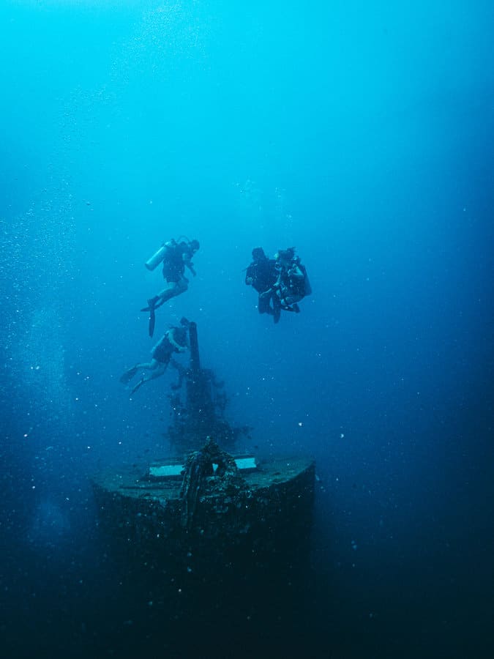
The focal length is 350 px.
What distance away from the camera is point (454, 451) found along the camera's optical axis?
744 inches

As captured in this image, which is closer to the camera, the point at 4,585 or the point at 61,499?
the point at 4,585

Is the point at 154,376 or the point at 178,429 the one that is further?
the point at 154,376

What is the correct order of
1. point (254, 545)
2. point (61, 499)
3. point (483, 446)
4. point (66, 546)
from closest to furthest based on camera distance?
point (254, 545) < point (66, 546) < point (61, 499) < point (483, 446)

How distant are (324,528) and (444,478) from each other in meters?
8.09

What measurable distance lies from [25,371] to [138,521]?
83.5ft

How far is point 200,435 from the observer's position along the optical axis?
254 inches

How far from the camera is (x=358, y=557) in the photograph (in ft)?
24.5

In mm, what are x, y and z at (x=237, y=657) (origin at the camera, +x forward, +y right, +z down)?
(4250, -114, 3933)

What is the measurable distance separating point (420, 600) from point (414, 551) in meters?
1.93

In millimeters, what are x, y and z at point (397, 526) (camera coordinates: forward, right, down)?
(9352, 3984, 5193)

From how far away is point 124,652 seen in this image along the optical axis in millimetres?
4543

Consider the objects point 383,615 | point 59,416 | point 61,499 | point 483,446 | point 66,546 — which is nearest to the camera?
point 383,615

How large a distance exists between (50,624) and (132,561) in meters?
2.87

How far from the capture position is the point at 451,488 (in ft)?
42.8

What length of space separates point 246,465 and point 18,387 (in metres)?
23.6

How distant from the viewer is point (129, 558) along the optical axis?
12.9 feet

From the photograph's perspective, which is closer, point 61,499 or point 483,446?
point 61,499

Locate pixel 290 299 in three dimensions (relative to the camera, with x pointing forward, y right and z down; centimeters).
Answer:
(634, 77, -54)

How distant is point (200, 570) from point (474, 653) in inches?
171

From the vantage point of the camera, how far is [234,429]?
676cm

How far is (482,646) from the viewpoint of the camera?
16.6 feet

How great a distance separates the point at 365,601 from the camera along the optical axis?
5930 mm
